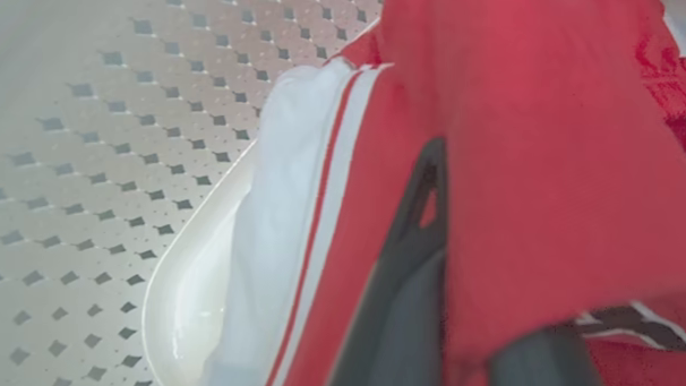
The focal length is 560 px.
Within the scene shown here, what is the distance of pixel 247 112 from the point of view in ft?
0.807

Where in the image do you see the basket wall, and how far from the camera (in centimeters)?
(91,123), 19.5 centimeters

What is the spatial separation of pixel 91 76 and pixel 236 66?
0.054 m

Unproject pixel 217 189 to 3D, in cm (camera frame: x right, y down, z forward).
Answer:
(-5.3, -0.3, 26.4)

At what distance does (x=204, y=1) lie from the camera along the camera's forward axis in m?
0.189

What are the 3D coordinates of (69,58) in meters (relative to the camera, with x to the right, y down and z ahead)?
(-0.076, -0.039, 0.172)

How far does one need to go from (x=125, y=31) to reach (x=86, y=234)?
81mm

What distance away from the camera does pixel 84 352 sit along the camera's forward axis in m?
0.231

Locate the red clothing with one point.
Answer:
(567, 156)

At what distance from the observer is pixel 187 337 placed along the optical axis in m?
0.266

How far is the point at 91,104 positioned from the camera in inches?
7.46

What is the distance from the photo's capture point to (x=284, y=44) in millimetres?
229

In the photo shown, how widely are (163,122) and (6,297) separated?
7.1 cm

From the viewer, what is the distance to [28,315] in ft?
0.694

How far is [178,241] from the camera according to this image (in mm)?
262
